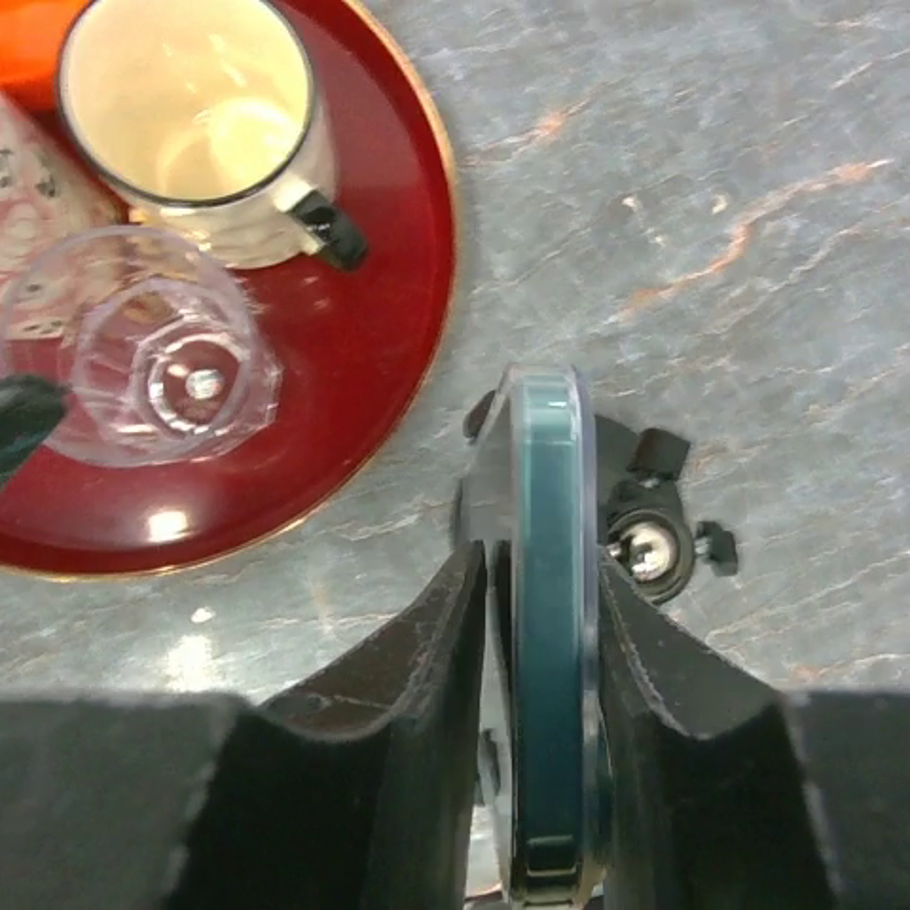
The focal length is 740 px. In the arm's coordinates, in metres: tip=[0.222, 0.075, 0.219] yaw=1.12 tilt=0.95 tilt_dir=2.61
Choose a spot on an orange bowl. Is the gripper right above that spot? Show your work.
Orange bowl: at (8, 38)
Spot straight below the gripper: (533, 560)
Gap right in the picture: about -0.203 m
Gap up in the picture: about 0.210 m
Picture right, in the arm's axes = (cos(yaw), sin(yaw)) = (cos(1.12), sin(1.12)) = (0.436, 0.900)
Picture up, in the arm's axes = (-sin(yaw), cos(yaw)) = (-0.900, 0.436)
Move = gap right * picture right + gap up * picture up = -0.203 * (0.436, 0.900) + 0.210 * (-0.900, 0.436) = (-0.278, -0.091) m
New position = tip + move = (0.222, 0.075) + (-0.278, -0.091) = (-0.056, -0.016) m
Length of the move = sqrt((-0.278)^2 + (-0.091)^2) = 0.293 m
Lined up (within 0.02 m)? 0.293 >= 0.02, so no
